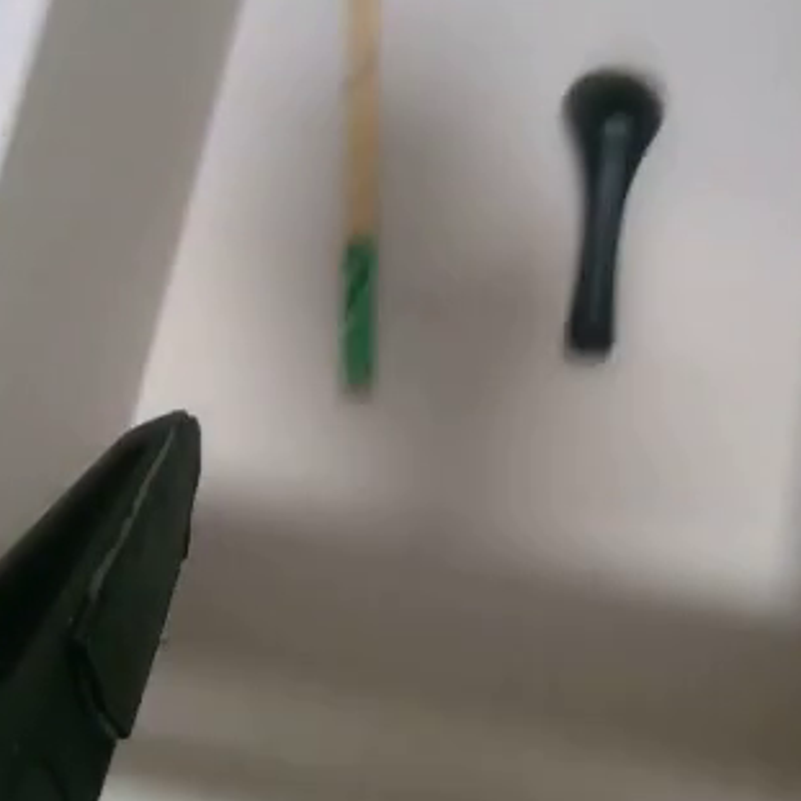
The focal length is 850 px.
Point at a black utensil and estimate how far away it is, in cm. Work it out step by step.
Pixel: (611, 104)
Opposite edges: (614, 70), (614, 341)
Size in the image = 341 - 70 = 271 px
Real size ≈ 12.9 cm
Distance = focal length × real size / size in the image = 850 × 12.9 / 271 = 40.5 cm
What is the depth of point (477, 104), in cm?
42.0
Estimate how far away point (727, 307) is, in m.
0.40
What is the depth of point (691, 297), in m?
0.41
